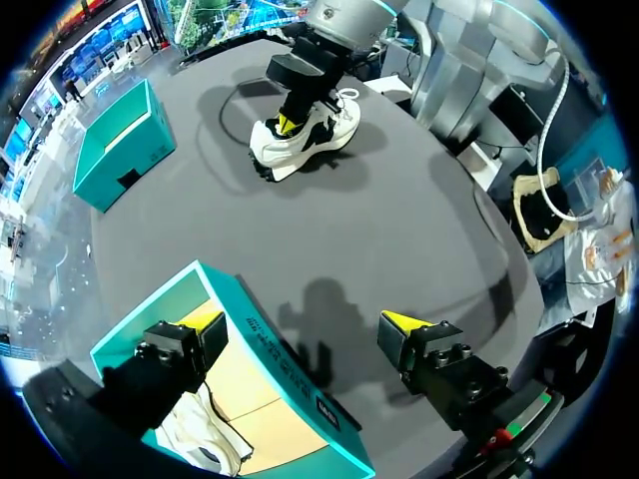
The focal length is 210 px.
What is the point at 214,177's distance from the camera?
41.4 centimetres

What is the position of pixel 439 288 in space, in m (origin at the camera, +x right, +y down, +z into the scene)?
(0.246, 0.097, 0.351)

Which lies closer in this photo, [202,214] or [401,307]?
[401,307]

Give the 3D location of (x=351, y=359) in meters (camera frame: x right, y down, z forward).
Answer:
(0.065, 0.204, 0.311)

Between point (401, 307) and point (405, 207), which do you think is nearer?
point (401, 307)

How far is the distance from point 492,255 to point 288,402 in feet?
1.704

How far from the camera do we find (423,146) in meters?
0.460

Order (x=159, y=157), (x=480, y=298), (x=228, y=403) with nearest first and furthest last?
(x=228, y=403) → (x=480, y=298) → (x=159, y=157)

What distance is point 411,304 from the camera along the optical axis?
341 millimetres

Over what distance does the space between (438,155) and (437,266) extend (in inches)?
11.92

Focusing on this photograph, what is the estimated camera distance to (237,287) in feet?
1.027

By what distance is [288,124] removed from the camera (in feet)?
1.051

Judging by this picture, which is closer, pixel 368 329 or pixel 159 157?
pixel 368 329

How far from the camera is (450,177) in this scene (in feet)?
1.421

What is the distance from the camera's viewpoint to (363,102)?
506mm

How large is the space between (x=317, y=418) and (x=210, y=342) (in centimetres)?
19.2

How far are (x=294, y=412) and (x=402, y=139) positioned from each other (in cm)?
64.2

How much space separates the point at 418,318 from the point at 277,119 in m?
0.449

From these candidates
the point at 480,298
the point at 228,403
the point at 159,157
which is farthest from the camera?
the point at 159,157

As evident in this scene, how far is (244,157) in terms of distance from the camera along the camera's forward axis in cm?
43.1

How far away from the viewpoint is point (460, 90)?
479mm

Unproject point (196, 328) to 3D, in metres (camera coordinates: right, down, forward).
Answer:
(-0.049, 0.038, 0.074)

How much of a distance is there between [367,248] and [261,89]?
0.567 meters
